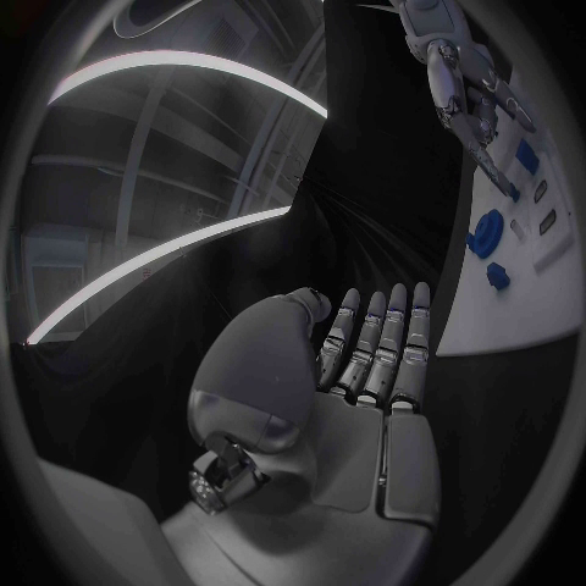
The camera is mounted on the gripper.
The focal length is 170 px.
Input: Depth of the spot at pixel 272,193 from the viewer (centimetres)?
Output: 297.8 centimetres
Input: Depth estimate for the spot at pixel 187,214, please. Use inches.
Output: 80.0 inches
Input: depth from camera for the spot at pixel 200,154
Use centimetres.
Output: 164.5 centimetres
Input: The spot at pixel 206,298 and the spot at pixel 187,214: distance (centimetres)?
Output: 197.4 centimetres
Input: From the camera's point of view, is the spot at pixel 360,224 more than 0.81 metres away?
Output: yes
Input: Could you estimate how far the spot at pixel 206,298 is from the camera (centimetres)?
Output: 73.9 centimetres
